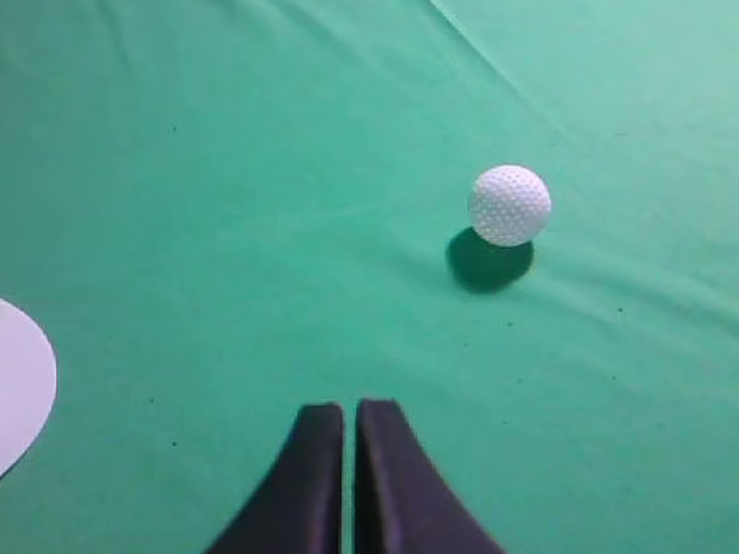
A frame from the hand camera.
Input: Give me the range from the camera to the spot at (152, 393). (in cm) A rough figure will do. Reply in plain English.
Output: It's roughly 34 cm from the lens.
Input: Give me the range from the camera to the spot at (106, 25). (in cm) A rough figure will do. Reply in plain English.
Output: It's roughly 56 cm from the lens.
Input: Give me the range from the camera to the spot at (96, 256). (in cm) A rough figure will do. Reply in plain English.
Output: It's roughly 40 cm from the lens.
Input: Give me the range from the camera to the spot at (398, 480). (in cm) A rough figure will do. Reply in plain English.
Output: It's roughly 9 cm from the lens.
Input: Give me the range from the camera to the spot at (271, 114). (in cm) A rough figure will do. Reply in plain English.
Output: It's roughly 48 cm from the lens.
